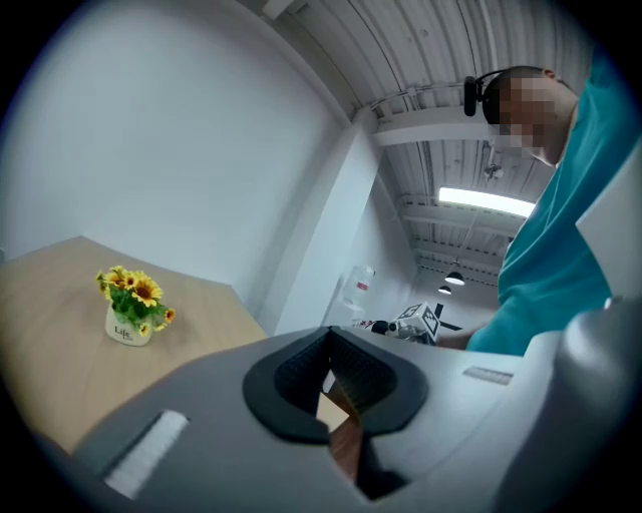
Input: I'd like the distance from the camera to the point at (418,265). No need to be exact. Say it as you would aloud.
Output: four hundred sixty-five centimetres
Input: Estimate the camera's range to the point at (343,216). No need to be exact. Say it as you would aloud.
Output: one hundred twenty-eight centimetres
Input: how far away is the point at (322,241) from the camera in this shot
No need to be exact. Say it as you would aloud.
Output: one hundred sixteen centimetres
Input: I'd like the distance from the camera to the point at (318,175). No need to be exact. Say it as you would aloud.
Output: one hundred twenty-seven centimetres
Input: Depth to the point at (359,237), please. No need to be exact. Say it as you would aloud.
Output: two hundred six centimetres
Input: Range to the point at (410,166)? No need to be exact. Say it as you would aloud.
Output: one hundred ninety-seven centimetres
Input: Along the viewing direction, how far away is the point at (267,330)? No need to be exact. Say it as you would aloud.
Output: one hundred five centimetres
